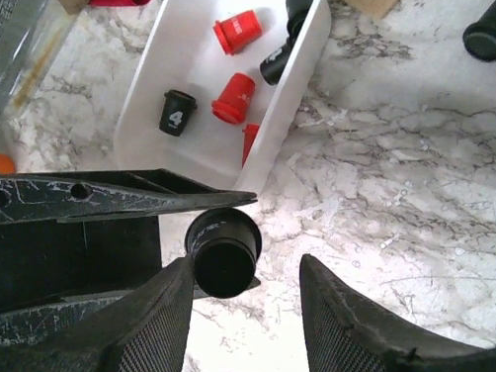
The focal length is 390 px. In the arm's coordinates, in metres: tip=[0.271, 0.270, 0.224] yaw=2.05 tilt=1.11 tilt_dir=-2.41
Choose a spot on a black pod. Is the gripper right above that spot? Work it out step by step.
Black pod: at (490, 37)
Going straight down, the gripper lands at: (238, 267)
Error right in the image ≈ 0.109 m
Error up in the image ≈ 0.165 m
Image right, in the arm's axes = (cos(yaw), sin(yaw)) = (cos(2.05), sin(2.05)) = (-0.461, 0.887)
Image up, in the arm's axes = (-sin(yaw), cos(yaw)) = (-0.887, -0.461)
Move = error right × image right + error up × image up = 0.109 × (-0.461, 0.887) + 0.165 × (-0.887, -0.461) = (-0.197, 0.021) m
Goal = tip + move = (0.271, 0.270) + (-0.197, 0.021) = (0.074, 0.291) m
Length of the move = √((-0.197)² + 0.021²) = 0.198 m
Lined up (within 0.02 m)? 0.198 ≥ 0.02, so no
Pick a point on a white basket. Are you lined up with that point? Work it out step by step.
White basket: at (183, 58)
Going straight down, the gripper lands at: (238, 267)
Error right in the image ≈ -0.165 m
Error up in the image ≈ 0.232 m
Image right, in the arm's axes = (cos(yaw), sin(yaw)) = (cos(2.05), sin(2.05)) = (-0.461, 0.887)
Image up, in the arm's axes = (-sin(yaw), cos(yaw)) = (-0.887, -0.461)
Move = error right × image right + error up × image up = -0.165 × (-0.461, 0.887) + 0.232 × (-0.887, -0.461) = (-0.130, -0.253) m
Goal = tip + move = (0.271, 0.270) + (-0.130, -0.253) = (0.141, 0.017) m
Length of the move = √((-0.130)² + (-0.253)²) = 0.284 m
Lined up (within 0.02 m)? 0.284 ≥ 0.02, so no
